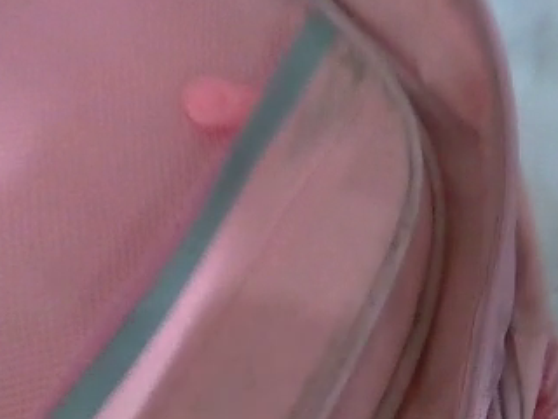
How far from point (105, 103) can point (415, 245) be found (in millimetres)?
91

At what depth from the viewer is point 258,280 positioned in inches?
6.65

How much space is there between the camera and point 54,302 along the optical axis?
160 mm

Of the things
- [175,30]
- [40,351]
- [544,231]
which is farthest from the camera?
[544,231]

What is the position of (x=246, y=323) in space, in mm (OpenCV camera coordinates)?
(-8, 28, 165)

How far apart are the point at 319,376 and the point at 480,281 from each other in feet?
0.174

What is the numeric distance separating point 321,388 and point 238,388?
0.068ft

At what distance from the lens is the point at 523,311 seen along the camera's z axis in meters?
0.203

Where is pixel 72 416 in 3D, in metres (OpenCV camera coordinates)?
(-0.047, 0.047, 0.150)

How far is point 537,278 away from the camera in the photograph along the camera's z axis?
8.25 inches

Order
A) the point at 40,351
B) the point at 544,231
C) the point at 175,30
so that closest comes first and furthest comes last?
1. the point at 40,351
2. the point at 175,30
3. the point at 544,231

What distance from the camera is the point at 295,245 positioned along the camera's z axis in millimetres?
174

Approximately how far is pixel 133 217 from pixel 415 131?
0.083 meters

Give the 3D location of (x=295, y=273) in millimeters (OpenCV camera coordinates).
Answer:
(4, 16, 172)

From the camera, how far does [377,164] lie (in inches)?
7.48

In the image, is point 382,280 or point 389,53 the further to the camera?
point 389,53

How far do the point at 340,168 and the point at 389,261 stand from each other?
0.028 meters

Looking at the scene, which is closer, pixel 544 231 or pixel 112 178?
pixel 112 178

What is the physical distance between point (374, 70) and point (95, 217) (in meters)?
0.090

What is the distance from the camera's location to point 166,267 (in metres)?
0.167

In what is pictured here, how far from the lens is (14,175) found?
6.54 inches

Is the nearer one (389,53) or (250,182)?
(250,182)

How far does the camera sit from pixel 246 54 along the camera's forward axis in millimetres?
194
